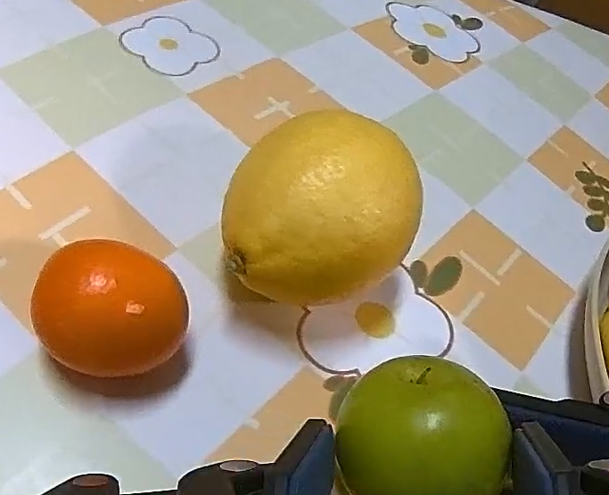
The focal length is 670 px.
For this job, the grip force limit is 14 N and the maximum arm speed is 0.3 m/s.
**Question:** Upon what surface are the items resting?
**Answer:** A table with a checked, floral-patterned covering

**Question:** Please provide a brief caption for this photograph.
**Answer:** Robot gripper holding a green apple near other fruit

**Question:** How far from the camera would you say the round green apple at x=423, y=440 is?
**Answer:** 13.7 cm

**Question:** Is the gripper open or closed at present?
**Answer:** The gripper is closed around an object held between its jaws.

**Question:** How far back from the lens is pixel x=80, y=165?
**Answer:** 21.8 cm

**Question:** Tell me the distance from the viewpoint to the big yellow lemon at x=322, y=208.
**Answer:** 17.5 cm

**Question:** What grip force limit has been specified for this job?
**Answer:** The specified grip force limit is 14 N.

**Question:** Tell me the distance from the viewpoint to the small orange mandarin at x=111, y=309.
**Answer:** 15.9 cm

